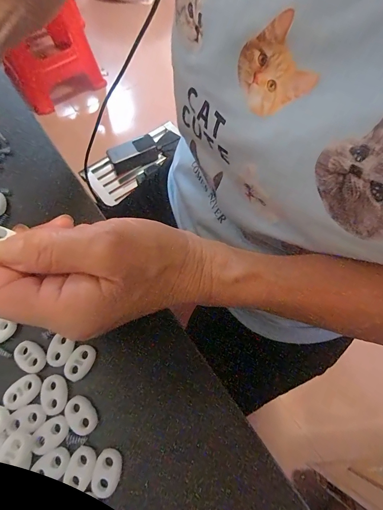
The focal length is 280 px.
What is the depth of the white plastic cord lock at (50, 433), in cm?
16.6
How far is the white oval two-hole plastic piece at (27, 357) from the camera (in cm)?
18.3
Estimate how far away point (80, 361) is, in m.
0.180
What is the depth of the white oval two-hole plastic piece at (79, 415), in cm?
17.1
